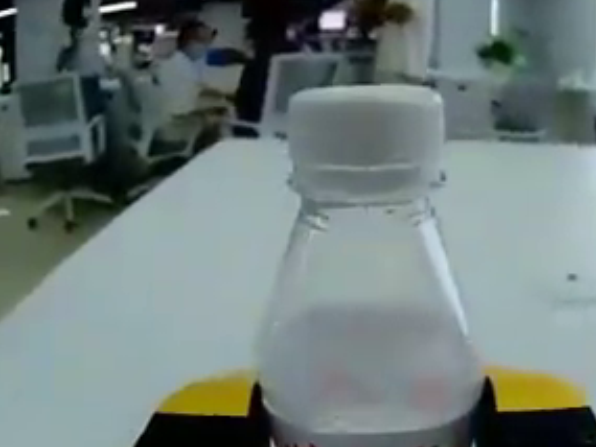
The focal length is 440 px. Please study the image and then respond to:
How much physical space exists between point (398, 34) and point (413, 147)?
7.474 feet

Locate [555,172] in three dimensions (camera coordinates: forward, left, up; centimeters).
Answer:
(63.3, -41.6, 7.9)

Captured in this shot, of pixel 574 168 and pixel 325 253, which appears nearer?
pixel 325 253

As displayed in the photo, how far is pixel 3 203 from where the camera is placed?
302.0 cm

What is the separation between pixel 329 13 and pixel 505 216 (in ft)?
9.908

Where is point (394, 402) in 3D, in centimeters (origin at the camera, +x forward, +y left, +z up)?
(8.2, -1.8, -3.6)

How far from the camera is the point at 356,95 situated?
80 millimetres

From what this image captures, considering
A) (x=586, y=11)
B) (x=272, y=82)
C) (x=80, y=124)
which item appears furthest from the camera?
(x=586, y=11)

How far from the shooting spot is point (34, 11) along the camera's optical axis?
392.1 centimetres

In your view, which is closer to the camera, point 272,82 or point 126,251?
point 126,251

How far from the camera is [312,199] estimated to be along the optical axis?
0.089 meters

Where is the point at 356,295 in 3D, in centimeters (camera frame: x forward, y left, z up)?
(8.6, -1.1, -1.4)

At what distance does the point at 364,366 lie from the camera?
0.084m

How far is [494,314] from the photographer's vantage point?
30.4cm

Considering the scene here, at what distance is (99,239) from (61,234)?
7.788ft

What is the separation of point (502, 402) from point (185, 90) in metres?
2.695

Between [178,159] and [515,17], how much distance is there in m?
4.926

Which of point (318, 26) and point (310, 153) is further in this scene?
point (318, 26)

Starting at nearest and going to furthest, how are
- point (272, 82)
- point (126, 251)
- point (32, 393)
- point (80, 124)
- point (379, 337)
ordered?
point (379, 337) → point (32, 393) → point (126, 251) → point (272, 82) → point (80, 124)

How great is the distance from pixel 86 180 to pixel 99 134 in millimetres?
340

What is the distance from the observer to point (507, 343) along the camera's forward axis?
0.270 metres

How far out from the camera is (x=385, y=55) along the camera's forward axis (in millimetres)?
2169

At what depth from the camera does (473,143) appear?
822 mm
